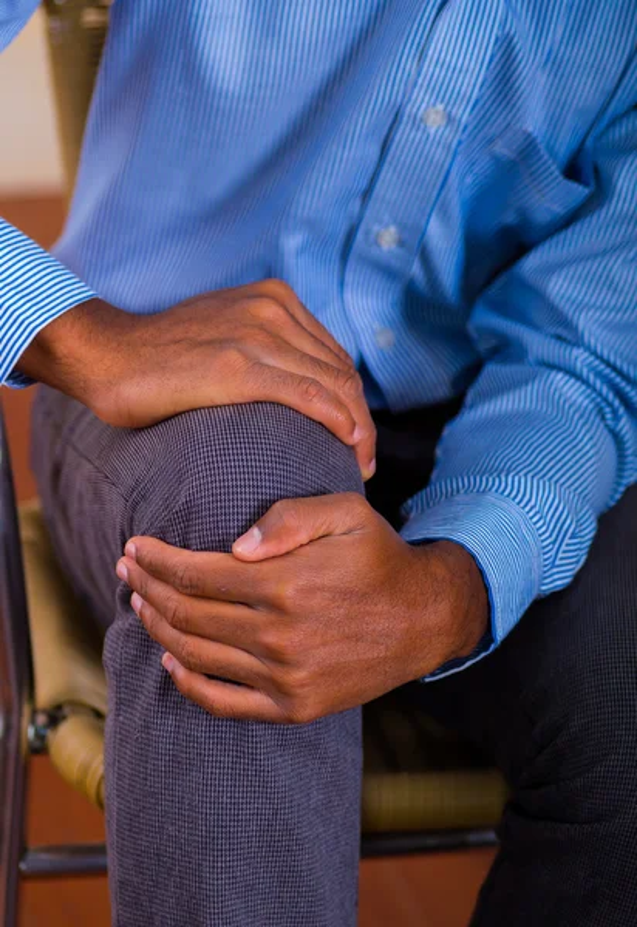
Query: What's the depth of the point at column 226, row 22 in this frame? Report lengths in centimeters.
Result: about 91.4 centimeters
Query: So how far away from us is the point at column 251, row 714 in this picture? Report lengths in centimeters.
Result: about 73.2 centimeters
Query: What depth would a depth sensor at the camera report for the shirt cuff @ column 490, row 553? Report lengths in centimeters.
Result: about 85.4 centimeters
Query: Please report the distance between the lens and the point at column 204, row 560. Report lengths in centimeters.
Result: about 73.4 centimeters
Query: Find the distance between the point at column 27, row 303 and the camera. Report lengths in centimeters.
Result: about 82.3 centimeters
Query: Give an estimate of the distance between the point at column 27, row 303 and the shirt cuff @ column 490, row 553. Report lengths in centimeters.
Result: about 26.8 centimeters
